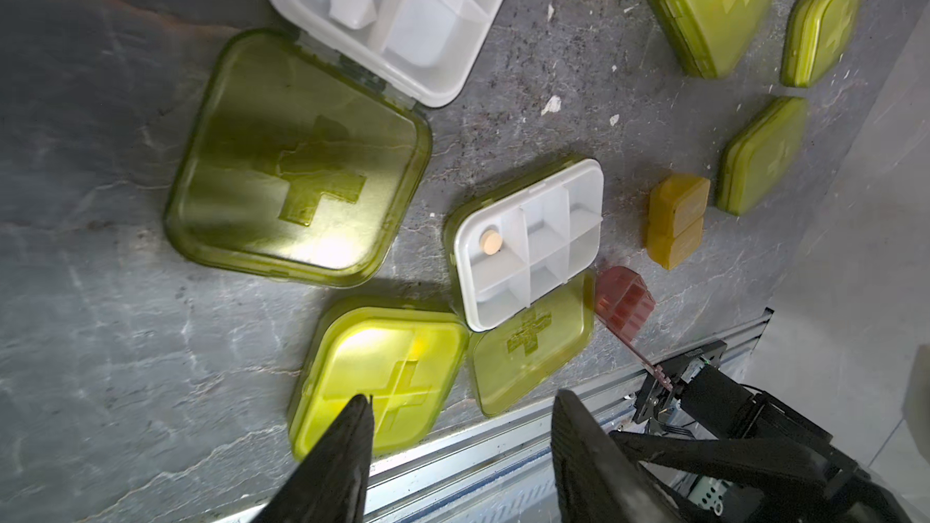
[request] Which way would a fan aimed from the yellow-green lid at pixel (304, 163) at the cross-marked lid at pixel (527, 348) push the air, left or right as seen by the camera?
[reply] right
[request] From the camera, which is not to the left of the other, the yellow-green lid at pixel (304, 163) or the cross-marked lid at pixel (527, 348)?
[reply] the cross-marked lid
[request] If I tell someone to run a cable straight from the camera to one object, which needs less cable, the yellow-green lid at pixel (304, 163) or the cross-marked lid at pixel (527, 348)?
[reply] the yellow-green lid
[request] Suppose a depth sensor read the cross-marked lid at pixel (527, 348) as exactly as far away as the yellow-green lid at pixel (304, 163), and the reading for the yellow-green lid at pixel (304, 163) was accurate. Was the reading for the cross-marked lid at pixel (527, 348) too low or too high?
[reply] too low
